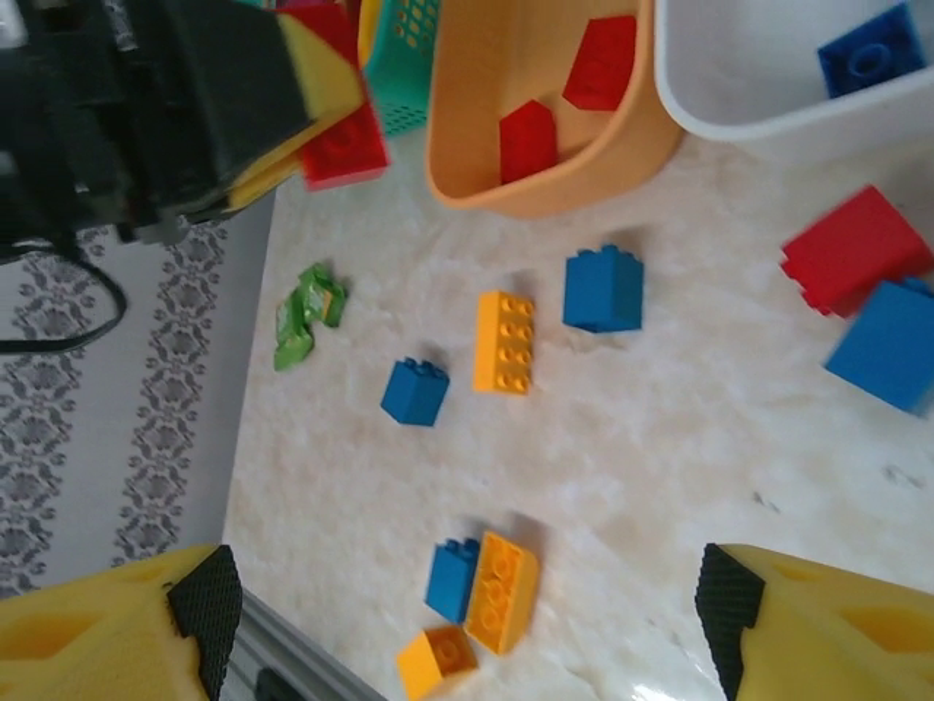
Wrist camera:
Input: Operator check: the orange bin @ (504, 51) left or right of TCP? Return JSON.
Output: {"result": "right"}
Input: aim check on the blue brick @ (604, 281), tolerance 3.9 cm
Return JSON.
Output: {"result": false}
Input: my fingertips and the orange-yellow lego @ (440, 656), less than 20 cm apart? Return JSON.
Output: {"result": false}
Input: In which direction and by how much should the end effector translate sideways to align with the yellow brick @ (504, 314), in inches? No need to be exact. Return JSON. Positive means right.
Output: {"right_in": 1}
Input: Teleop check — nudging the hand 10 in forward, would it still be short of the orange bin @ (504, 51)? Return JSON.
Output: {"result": true}
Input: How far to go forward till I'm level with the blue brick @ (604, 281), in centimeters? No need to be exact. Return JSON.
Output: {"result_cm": 22}
